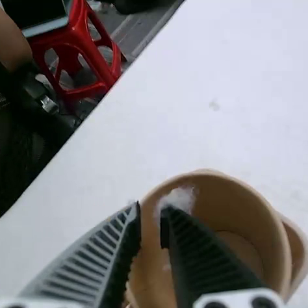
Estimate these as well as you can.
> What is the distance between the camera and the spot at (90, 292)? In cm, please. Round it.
It's 8 cm away.
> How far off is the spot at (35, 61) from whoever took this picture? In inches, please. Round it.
It's about 51 in away.
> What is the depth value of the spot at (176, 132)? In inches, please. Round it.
The camera is 15 in from the spot at (176, 132).
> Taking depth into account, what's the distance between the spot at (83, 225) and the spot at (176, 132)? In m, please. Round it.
Roughly 0.16 m.
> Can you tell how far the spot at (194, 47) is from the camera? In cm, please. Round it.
The depth is 44 cm.
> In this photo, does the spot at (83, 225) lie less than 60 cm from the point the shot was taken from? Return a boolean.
True
